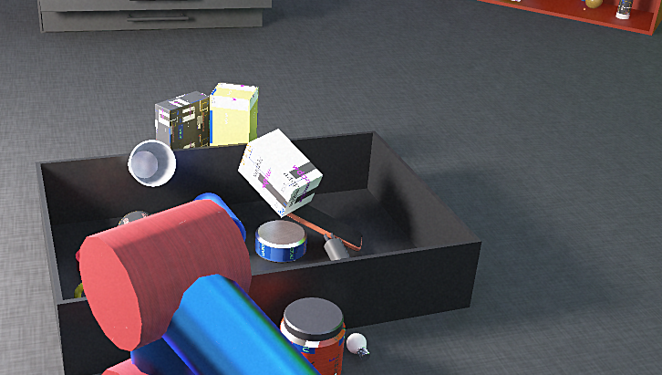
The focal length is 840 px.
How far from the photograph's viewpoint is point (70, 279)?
1.28 meters

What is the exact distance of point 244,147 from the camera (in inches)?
57.95

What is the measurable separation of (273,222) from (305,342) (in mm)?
372

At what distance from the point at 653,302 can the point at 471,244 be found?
1.124ft

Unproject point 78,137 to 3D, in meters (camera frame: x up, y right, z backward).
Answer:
(0.103, -0.517, -1.722)

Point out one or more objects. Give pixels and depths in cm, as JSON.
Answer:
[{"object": "can", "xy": [281, 241], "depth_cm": 135.2}, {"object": "plug", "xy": [336, 248], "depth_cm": 133.9}, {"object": "box", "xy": [280, 172], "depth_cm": 132.1}, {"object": "jar", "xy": [316, 334], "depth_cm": 105.7}]

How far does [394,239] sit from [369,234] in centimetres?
4.4

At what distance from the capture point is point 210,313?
2.348 ft

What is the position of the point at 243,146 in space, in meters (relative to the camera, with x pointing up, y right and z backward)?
(0.072, -0.154, -1.470)

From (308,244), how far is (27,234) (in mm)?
464

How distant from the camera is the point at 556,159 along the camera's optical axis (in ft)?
5.89

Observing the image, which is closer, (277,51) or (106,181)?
(106,181)

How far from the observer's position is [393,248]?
56.01 inches

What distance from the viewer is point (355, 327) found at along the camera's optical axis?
122.6 centimetres

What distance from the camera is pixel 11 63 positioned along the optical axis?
2.06 m

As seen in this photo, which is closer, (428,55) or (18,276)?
(18,276)

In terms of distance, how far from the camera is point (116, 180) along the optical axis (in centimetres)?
141.4

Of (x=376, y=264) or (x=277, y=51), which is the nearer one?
(x=376, y=264)
